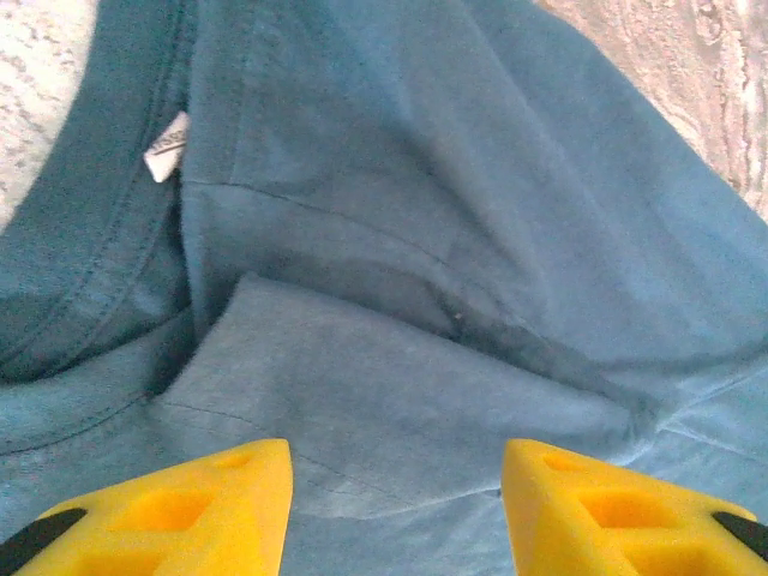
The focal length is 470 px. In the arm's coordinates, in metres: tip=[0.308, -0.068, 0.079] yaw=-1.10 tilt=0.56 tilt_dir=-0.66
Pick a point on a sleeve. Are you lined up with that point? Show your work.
Sleeve: at (360, 396)
Going straight down, the gripper lands at: (310, 377)
Error right in the image ≈ 0.016 m
Error up in the image ≈ -0.009 m
Image right, in the arm's axes = (cos(yaw), sin(yaw)) = (cos(-1.10), sin(-1.10)) = (0.454, -0.891)
Image up, in the arm's axes = (-sin(yaw), cos(yaw)) = (0.891, 0.454)
Move = error right × image right + error up × image up = 0.016 × (0.454, -0.891) + (-0.009) × (0.891, 0.454) = (-0.001, -0.018) m
Target = tip + move = (0.308, -0.068) + (-0.001, -0.018) = (0.307, -0.086) m
Length of the move = √((-0.001)² + (-0.018)²) = 0.018 m
Lined up (within 0.02 m)? 0.018 < 0.02, so yes
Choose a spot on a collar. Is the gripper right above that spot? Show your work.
Collar: at (84, 240)
Going straight down, the gripper lands at: (310, 377)
Error right in the image ≈ -0.052 m
Error up in the image ≈ 0.041 m
Image right, in the arm's axes = (cos(yaw), sin(yaw)) = (cos(-1.10), sin(-1.10)) = (0.454, -0.891)
Image up, in the arm's axes = (-sin(yaw), cos(yaw)) = (0.891, 0.454)
Move = error right × image right + error up × image up = -0.052 × (0.454, -0.891) + 0.041 × (0.891, 0.454) = (0.013, 0.065) m
Target = tip + move = (0.308, -0.068) + (0.013, 0.065) = (0.321, -0.003) m
Length of the move = √(0.013² + 0.065²) = 0.066 m
Lined up (within 0.02 m)? 0.066 ≥ 0.02, so no
